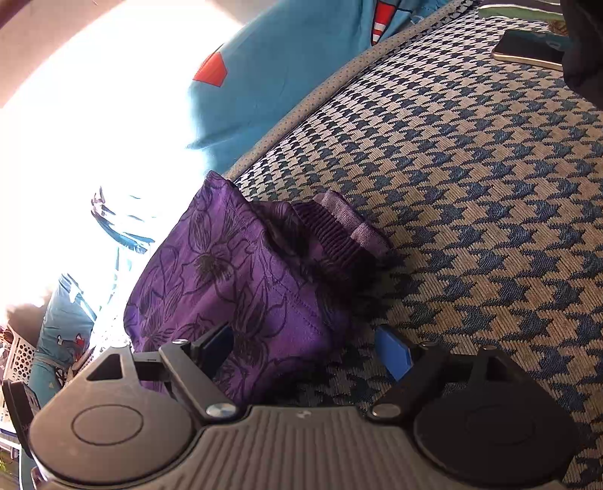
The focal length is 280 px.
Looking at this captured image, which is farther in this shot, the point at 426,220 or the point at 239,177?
the point at 239,177

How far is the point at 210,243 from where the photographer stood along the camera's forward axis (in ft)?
0.837

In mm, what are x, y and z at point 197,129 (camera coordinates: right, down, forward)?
(-168, -210, 390)

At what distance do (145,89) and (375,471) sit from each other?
23.14 inches

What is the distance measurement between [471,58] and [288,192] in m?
0.260

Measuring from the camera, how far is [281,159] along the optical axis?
0.340 m

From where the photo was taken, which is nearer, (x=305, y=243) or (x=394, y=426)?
(x=394, y=426)

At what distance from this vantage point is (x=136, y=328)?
0.302 meters

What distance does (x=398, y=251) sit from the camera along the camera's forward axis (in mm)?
177

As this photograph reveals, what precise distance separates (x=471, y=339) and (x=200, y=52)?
0.552m

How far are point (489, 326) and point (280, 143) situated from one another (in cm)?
34.7

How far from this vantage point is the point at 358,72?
0.332 m

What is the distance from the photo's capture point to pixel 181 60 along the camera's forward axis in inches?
14.74

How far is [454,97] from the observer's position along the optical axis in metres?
0.199

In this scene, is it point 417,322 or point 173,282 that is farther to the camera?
point 173,282

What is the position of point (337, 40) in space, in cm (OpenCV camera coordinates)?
(5.3, -33.7, 32.8)

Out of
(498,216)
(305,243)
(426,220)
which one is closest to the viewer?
(498,216)

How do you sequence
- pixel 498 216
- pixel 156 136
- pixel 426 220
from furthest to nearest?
pixel 156 136
pixel 426 220
pixel 498 216

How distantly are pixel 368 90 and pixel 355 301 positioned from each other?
0.265 metres

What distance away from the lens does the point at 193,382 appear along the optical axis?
7.0cm

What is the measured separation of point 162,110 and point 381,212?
1.307ft

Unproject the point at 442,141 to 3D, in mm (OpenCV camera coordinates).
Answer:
(111, -96, 191)

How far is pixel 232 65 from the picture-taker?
13.57 inches
